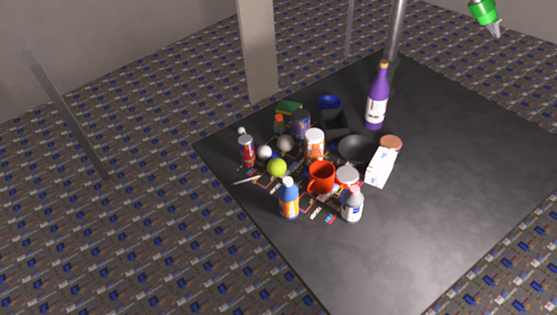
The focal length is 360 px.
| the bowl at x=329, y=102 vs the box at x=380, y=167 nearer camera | The box |
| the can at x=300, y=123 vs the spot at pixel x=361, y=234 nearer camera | The spot at pixel x=361, y=234 |
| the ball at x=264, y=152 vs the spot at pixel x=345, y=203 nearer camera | The spot at pixel x=345, y=203 |
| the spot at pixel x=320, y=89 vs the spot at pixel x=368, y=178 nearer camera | The spot at pixel x=368, y=178 |
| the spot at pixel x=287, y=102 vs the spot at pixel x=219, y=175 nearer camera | The spot at pixel x=219, y=175 |
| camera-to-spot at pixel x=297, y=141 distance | 148 centimeters |
